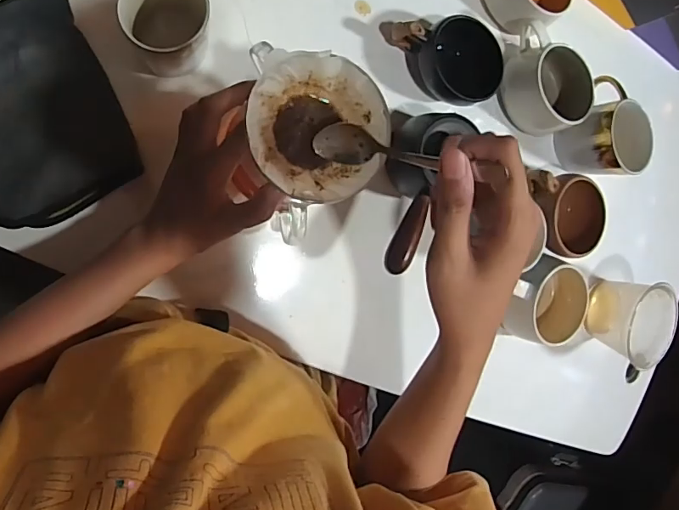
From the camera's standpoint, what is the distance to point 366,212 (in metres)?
0.51

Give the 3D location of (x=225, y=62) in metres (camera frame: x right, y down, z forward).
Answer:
(-0.099, -0.179, 0.456)

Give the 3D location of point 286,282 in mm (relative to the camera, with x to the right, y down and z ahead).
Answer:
(-51, 26, 501)

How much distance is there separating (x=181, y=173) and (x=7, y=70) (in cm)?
21.4

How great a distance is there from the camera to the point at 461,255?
0.29 meters

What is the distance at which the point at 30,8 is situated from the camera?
0.40 meters

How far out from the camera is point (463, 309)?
0.989ft

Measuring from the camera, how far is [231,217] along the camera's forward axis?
0.38 m

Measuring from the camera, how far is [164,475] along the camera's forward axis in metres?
0.25

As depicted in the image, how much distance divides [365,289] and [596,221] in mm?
279

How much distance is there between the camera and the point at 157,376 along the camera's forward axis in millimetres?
329

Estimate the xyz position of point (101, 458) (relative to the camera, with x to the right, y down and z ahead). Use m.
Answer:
(-0.119, 0.113, 0.246)

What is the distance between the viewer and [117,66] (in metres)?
0.43

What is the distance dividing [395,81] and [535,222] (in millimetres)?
273

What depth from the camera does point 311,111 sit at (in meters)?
0.35
